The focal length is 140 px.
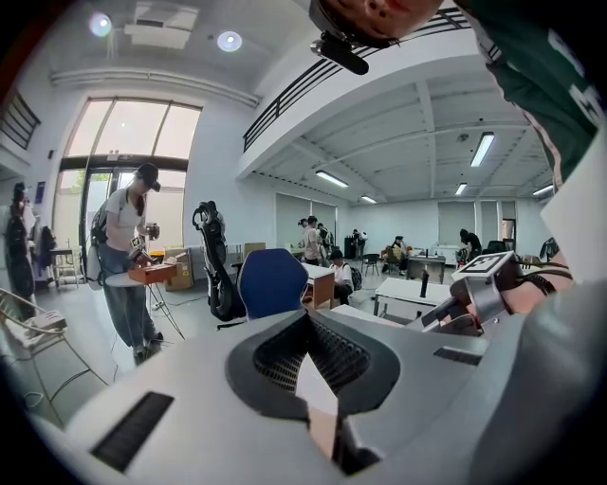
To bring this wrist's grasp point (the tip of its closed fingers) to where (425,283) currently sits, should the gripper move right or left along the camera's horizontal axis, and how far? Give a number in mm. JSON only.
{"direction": "right", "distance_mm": 803}

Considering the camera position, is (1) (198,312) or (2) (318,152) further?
(2) (318,152)

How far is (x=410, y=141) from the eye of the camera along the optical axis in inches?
73.02

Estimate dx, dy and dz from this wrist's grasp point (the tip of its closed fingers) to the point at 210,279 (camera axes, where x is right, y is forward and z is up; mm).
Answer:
(-679, 780, -219)

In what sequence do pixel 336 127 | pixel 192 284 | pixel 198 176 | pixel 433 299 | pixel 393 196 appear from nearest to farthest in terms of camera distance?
pixel 433 299 → pixel 336 127 → pixel 192 284 → pixel 198 176 → pixel 393 196

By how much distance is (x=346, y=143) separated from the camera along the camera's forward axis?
2.22 m

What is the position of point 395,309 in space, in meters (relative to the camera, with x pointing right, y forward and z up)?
(1.373, 1.863, -1.038)

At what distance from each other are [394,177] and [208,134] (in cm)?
495.2

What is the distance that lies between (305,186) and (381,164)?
2.50 metres

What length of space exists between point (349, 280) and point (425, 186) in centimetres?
434.1

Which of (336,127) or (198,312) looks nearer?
(198,312)

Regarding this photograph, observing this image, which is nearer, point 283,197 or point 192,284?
point 192,284

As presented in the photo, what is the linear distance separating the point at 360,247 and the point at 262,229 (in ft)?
12.91

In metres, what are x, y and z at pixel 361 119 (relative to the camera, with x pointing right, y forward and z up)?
(0.807, 1.596, 1.737)

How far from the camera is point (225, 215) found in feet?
10.01

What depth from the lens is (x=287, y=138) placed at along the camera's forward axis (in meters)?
1.80

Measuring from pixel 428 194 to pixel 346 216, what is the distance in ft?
10.92

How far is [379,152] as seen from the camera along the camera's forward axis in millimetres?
2364

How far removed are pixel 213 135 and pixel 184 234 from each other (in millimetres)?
2427

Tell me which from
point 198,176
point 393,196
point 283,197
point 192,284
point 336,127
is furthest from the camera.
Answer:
point 393,196

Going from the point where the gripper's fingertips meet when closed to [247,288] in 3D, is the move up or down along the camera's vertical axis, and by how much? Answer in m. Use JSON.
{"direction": "down", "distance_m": 0.207}

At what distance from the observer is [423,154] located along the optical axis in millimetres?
2127

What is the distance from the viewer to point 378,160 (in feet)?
8.84

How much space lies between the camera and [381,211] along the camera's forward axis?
5247mm

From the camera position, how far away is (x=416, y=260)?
2536 millimetres

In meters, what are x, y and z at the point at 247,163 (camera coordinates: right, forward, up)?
(-1.171, 2.578, 1.587)

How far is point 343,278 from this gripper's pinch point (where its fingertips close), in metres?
2.18
